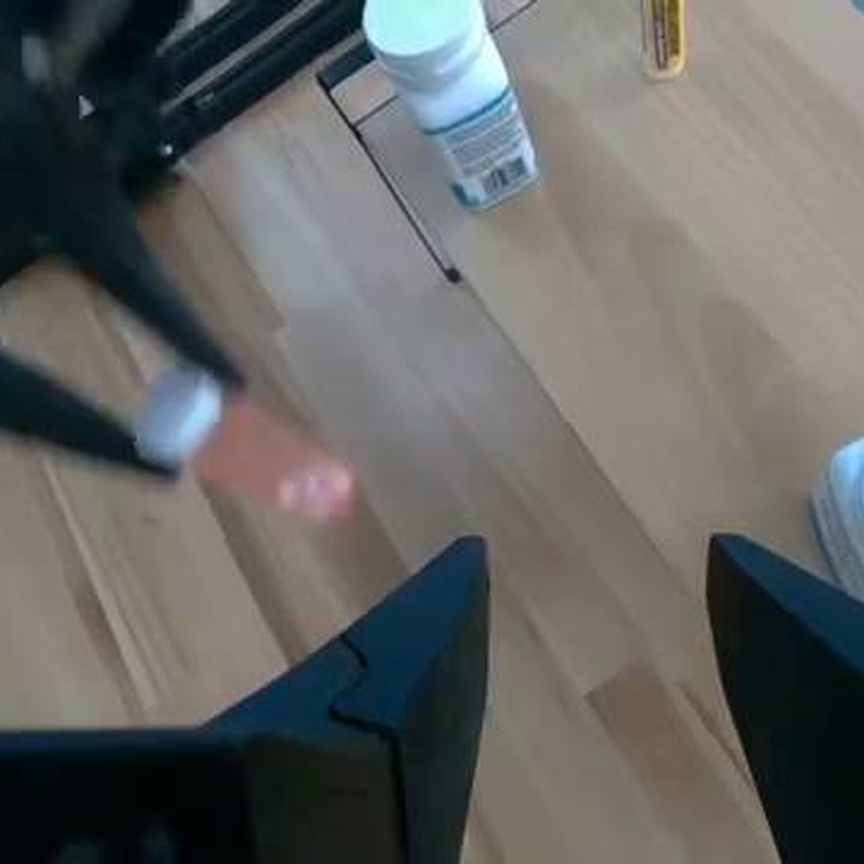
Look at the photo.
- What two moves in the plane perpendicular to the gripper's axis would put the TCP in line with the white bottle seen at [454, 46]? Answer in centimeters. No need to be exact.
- left by 4cm, then up by 9cm
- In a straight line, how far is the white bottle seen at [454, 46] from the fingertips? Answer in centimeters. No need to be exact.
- approximately 21cm
